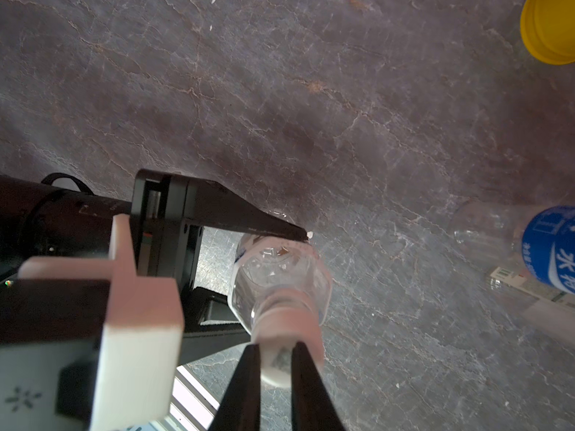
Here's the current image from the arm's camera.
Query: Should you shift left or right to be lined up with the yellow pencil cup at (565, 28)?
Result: Right.
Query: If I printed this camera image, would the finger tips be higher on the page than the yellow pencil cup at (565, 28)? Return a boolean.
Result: False.
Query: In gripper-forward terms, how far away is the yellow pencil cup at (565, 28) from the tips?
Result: 24.1 cm.
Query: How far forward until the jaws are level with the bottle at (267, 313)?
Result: 1.2 cm.
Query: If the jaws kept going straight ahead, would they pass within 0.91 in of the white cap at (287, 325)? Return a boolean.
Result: True
